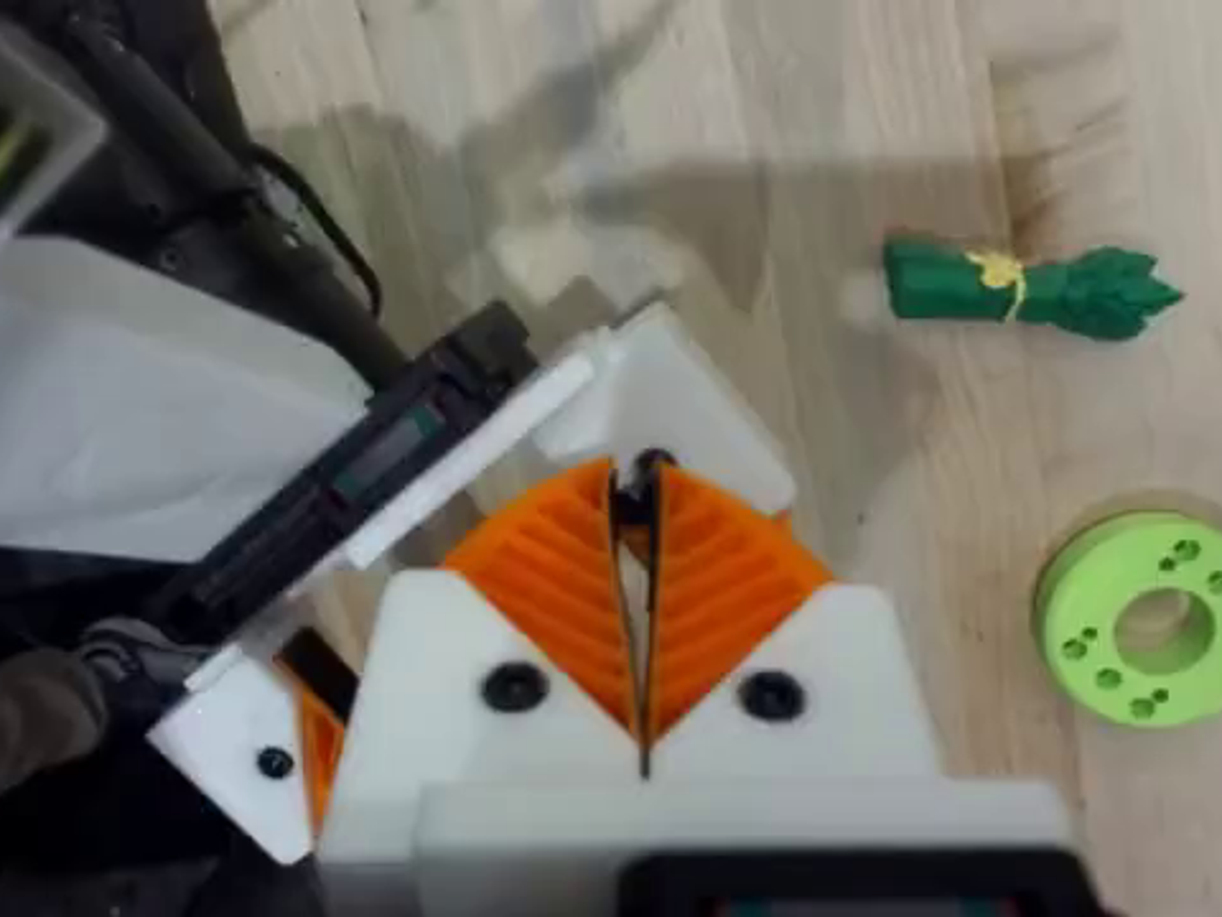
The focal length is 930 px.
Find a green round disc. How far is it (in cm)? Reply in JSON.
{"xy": [1154, 607], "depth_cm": 38.4}
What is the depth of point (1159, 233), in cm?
35.3
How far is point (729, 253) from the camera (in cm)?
37.2
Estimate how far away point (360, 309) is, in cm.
22.4
